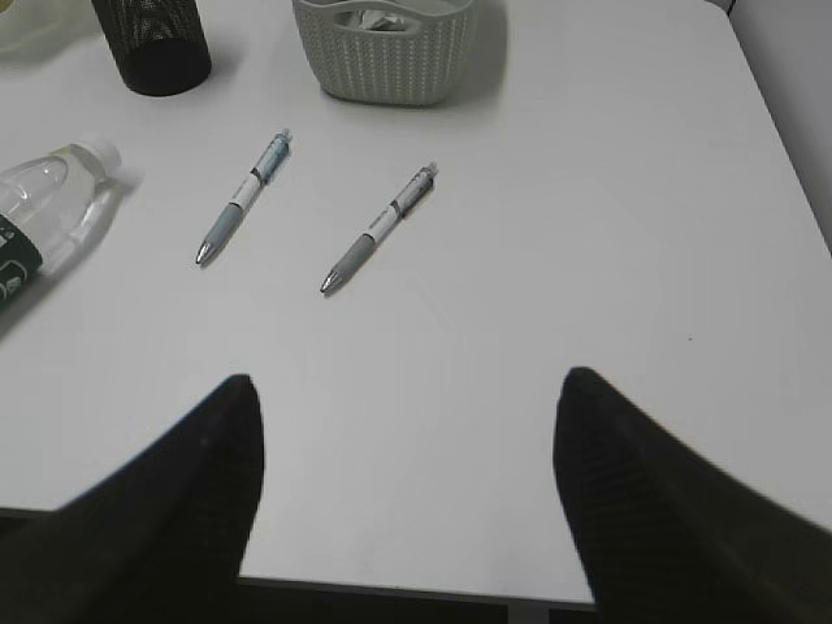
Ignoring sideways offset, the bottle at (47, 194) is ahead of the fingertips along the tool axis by 0.33 m.
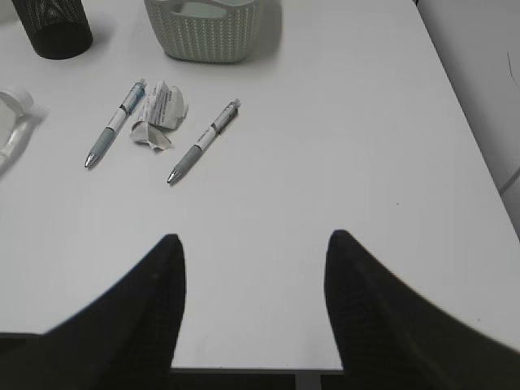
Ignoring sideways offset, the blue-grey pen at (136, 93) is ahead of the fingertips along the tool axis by 0.39 m.
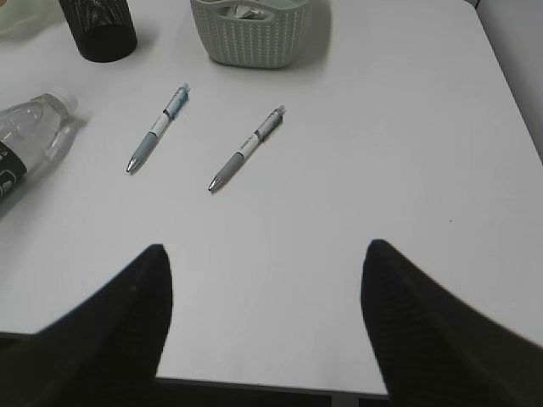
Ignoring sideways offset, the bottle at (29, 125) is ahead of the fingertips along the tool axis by 0.33 m.
